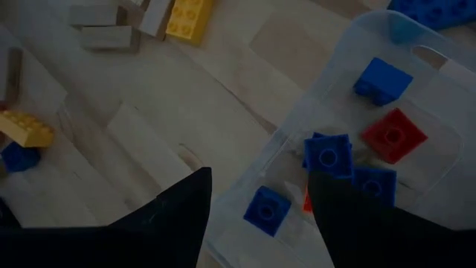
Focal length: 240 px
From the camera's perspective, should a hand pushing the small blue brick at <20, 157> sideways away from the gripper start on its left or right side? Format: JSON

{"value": "right"}

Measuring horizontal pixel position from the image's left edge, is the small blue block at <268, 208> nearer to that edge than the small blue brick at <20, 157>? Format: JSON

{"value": "no"}

